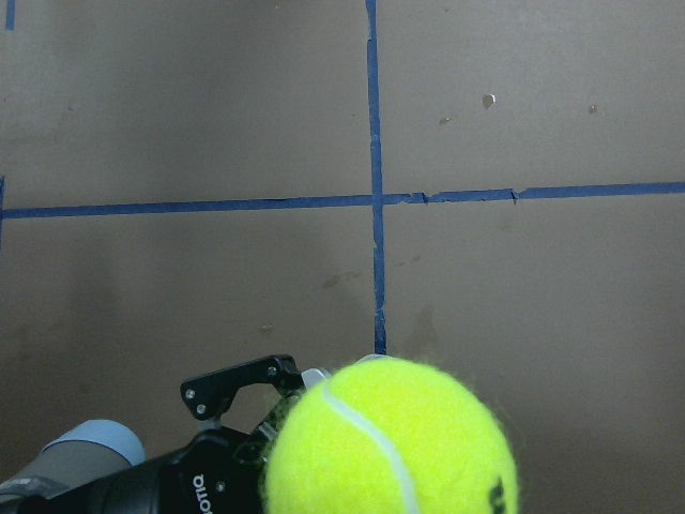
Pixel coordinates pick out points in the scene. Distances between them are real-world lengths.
**Can you measure the spot at [354, 236] to the spot at [54, 383]? Use a full sentence.**
The spot at [354, 236] and the spot at [54, 383] are 33.6 cm apart.

**If you measured straight from the spot at [476, 375] to the spot at [594, 262] with a ruler, what would you get? Use a full sentence.**
Taking depth into account, the spot at [476, 375] and the spot at [594, 262] are 14.7 cm apart.

**Work out how far the spot at [476, 375] is from the camera's viewpoint. Use a full sentence.**
As far as I can tell, the spot at [476, 375] is 45.0 cm from the camera.

**Measure the straight-line distance from the spot at [469, 283] to the spot at [647, 209]. Use a full sentence.**
The estimated distance from the spot at [647, 209] to the spot at [469, 283] is 17.2 cm.

**Report the depth value at the spot at [354, 236]. Use a full sentence.**
Looking through the camera, the spot at [354, 236] is about 47.6 cm away.

**What distance separates the spot at [469, 283] from the camera? Use a full sentence.**
The spot at [469, 283] sits 45.9 cm from the camera.

